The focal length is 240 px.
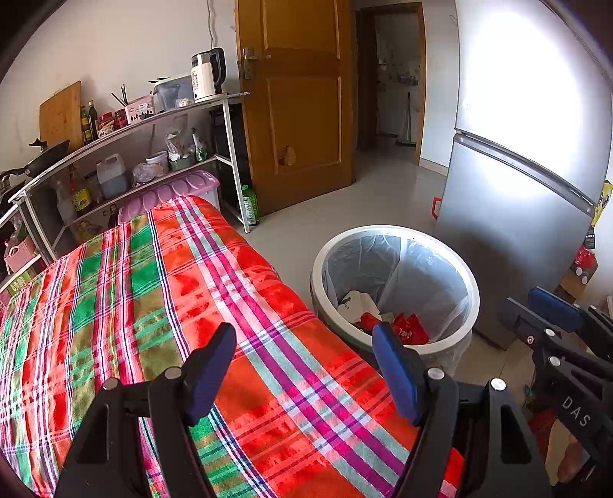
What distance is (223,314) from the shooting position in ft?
0.68

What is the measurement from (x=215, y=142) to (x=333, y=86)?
2.543ft

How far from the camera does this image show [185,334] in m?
0.19

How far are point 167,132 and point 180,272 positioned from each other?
40.20 inches

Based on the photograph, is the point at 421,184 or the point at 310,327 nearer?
the point at 310,327

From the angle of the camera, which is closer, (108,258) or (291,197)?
(108,258)

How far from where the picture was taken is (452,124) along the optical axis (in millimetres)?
1642

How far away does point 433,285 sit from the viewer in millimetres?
365

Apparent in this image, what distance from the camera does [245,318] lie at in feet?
0.66

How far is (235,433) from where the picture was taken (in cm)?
12.5

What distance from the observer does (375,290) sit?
1.486ft

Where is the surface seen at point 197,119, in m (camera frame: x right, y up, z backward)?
(-0.613, 0.838, -1.083)

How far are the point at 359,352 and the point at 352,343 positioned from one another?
1.5cm

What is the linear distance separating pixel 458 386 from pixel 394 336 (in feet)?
0.13

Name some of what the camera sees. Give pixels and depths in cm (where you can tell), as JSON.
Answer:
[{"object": "white trash bin", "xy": [383, 228], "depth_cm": 38.4}, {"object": "wooden door", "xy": [299, 95], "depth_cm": 105.5}, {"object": "loaded kitchen rack", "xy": [153, 118], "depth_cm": 66.7}, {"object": "silver fridge", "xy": [517, 191]}, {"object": "plaid tablecloth", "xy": [192, 287], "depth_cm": 23.2}]

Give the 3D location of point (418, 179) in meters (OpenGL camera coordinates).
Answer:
(1.038, 0.763, -1.853)

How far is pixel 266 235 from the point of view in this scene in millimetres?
1218

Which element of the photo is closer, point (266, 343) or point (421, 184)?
point (266, 343)
